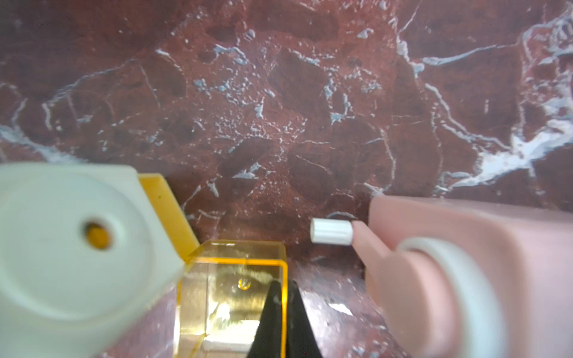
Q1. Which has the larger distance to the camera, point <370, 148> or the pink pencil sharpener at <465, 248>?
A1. point <370, 148>

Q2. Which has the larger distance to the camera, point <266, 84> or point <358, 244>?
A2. point <266, 84>

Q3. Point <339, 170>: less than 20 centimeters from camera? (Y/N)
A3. Y

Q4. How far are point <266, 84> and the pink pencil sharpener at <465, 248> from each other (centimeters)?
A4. 11.1 centimeters

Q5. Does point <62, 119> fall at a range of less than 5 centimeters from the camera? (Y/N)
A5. N

